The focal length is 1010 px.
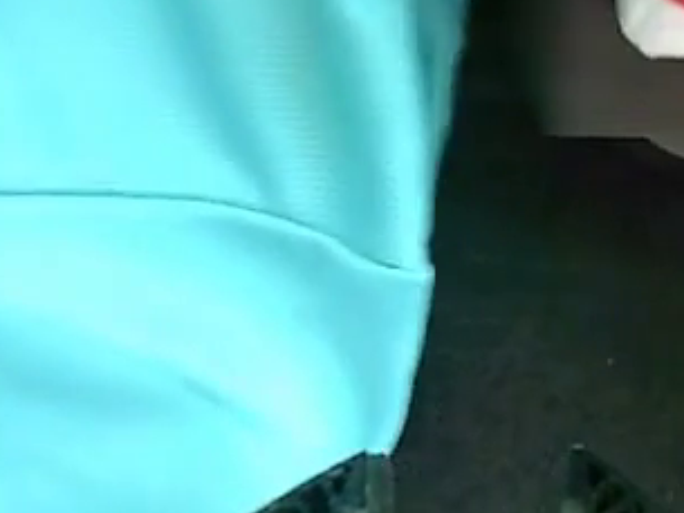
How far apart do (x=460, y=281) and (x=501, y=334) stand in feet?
0.04

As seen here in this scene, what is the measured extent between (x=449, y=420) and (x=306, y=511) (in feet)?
0.22

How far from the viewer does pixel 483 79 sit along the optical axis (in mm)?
168

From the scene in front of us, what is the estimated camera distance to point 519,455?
0.18 m

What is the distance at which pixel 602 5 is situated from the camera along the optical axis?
5.21 inches

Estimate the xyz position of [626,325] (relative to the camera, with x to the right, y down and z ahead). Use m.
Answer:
(0.051, 0.012, 0.175)

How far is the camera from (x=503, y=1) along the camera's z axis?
0.16m

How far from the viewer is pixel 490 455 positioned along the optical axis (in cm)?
18.0

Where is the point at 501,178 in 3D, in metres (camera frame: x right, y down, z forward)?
(0.027, -0.013, 0.171)

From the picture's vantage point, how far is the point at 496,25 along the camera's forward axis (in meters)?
0.17

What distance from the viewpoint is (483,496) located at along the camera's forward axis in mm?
182

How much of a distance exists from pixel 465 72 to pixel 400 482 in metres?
0.07

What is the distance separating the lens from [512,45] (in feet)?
0.54

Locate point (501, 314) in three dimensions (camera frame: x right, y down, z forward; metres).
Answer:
(0.028, 0.010, 0.175)

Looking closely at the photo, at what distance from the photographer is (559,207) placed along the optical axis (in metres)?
0.17
